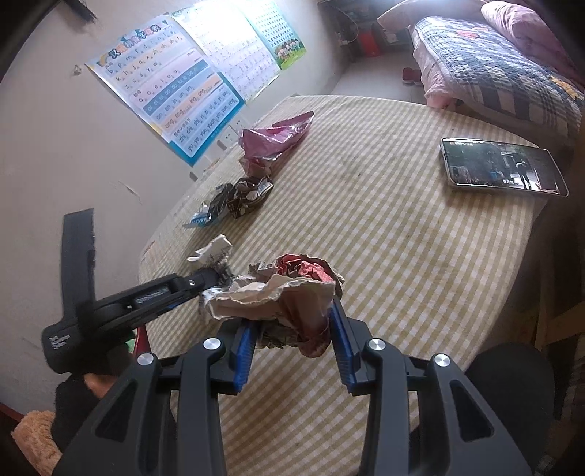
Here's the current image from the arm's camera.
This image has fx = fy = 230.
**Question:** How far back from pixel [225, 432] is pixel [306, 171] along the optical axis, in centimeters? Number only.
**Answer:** 12.5

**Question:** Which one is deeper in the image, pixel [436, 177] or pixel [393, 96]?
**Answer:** pixel [393, 96]

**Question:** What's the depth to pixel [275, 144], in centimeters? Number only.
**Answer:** 28.3

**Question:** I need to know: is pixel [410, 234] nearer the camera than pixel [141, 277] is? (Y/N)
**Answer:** Y

